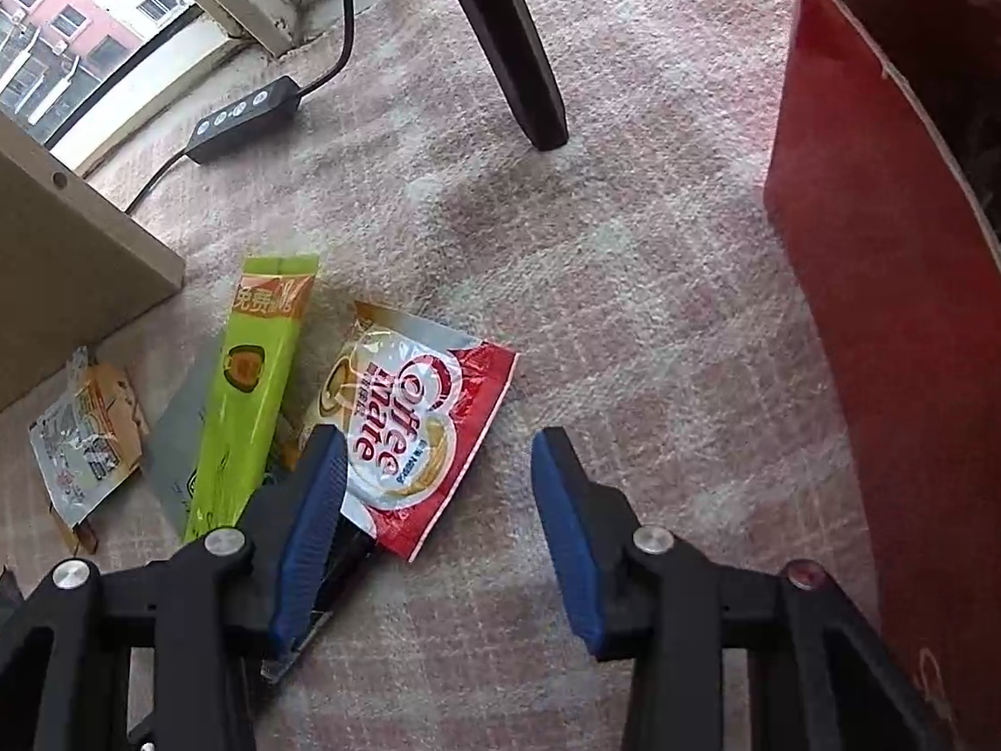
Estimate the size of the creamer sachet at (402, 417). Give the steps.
Real span ≈ 6.2 cm
Opposite edges: (358, 524), (440, 326)
Span in the image = √((440 − 358)² + (524 − 326)²) = 214 px
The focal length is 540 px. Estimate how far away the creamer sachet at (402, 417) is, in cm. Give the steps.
Depth = focal length × real span ÷ span in the image = 540 × 6.2 ÷ 214 = 15.6 cm
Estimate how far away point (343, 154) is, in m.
0.201
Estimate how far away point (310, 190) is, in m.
0.203
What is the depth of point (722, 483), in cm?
11.5
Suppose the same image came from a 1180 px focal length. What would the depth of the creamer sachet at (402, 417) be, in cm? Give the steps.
Depth = focal length × real span ÷ span in the image = 1180 × 6.2 ÷ 214 = 34.2 cm
